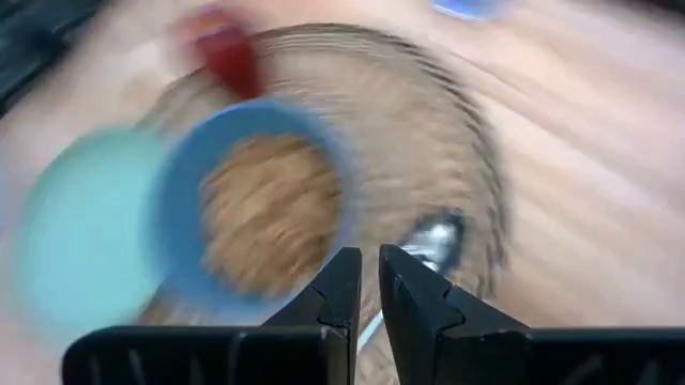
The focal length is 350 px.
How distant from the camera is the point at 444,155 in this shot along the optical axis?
28.0 cm

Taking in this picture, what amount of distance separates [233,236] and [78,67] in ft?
1.189

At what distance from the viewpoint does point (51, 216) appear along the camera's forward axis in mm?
344

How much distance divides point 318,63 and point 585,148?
0.237 metres

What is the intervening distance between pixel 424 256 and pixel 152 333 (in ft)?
0.798

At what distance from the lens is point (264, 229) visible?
244mm

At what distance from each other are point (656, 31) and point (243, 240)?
0.353 meters

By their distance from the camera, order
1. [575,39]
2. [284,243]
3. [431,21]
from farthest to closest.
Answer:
[431,21] → [575,39] → [284,243]

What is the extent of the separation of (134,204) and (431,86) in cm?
29.6

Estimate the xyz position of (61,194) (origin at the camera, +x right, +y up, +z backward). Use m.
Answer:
(-0.277, 0.001, -0.346)

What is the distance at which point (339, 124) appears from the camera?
312 mm

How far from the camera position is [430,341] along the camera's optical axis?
2.51 inches

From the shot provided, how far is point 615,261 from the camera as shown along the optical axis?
23.4 centimetres

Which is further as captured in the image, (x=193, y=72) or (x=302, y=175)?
(x=193, y=72)

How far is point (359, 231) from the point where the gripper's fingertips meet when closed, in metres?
0.171

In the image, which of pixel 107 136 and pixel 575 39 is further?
pixel 107 136

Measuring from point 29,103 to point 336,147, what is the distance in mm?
442

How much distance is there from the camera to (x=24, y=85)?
0.430 meters

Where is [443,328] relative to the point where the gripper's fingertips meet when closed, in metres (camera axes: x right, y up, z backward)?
(0.007, -0.004, 0.050)

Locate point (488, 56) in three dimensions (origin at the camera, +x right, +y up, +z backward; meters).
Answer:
(0.128, 0.119, -0.298)

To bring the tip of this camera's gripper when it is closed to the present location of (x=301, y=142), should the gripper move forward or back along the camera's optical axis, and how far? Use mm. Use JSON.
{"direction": "forward", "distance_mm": 146}

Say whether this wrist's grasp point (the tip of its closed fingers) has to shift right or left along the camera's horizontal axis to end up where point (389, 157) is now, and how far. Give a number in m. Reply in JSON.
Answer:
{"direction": "right", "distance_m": 0.030}

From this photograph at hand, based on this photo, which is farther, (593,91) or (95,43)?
(95,43)

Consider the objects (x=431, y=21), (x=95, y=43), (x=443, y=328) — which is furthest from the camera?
(x=95, y=43)

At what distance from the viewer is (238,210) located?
250 millimetres

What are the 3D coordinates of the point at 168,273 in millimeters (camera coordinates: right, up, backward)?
(-114, -52, -232)

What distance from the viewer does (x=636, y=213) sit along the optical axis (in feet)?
0.785
